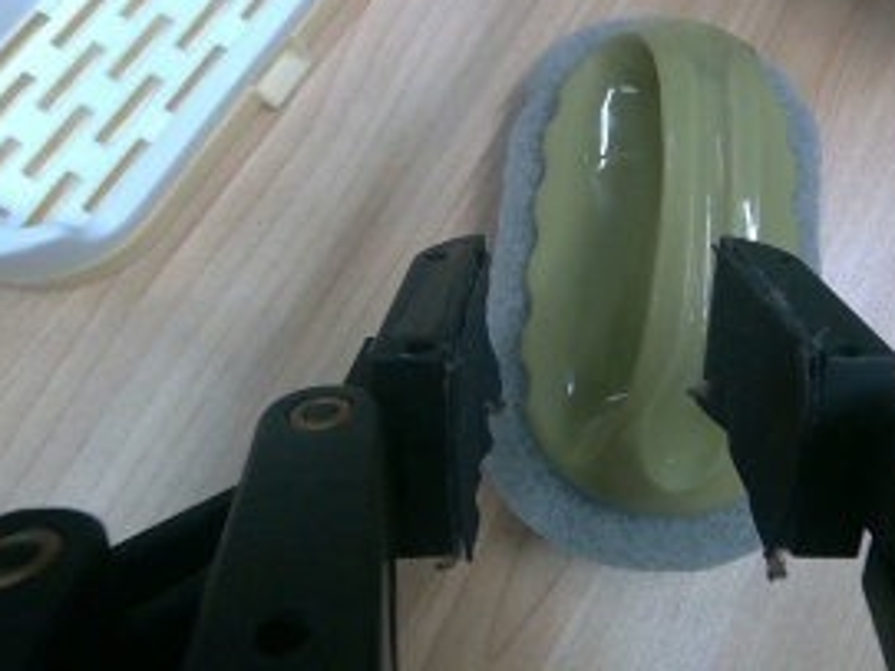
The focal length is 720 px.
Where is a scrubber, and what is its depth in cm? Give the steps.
Location: (665, 133)
Edge pixels: (611, 564), (688, 24)
Apparent size = √((688 - 611)² + (564 - 24)²) = 545 px
Actual size ≈ 11.9 cm
Distance from the camera = focal length × actual size / apparent size = 720 × 11.9 / 545 = 15.7 cm
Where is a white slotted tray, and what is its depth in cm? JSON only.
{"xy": [130, 21], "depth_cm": 18.7}
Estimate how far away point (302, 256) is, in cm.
18.6
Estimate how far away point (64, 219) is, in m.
0.17
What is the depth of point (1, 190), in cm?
17.2
